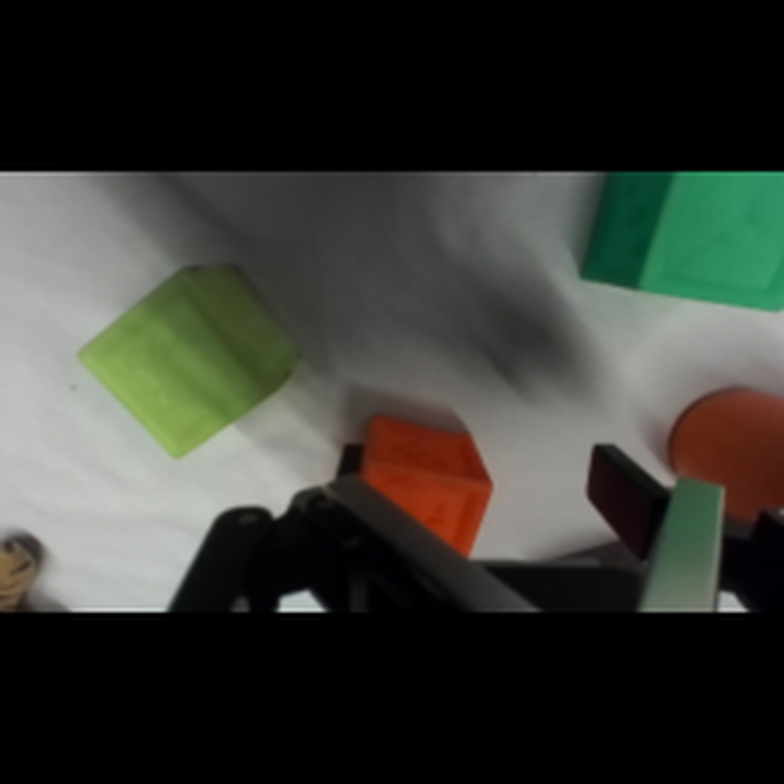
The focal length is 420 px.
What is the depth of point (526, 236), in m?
0.19
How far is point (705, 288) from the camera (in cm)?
14.8
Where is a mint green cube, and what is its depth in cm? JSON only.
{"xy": [201, 348], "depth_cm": 15.8}
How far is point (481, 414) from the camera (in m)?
0.22
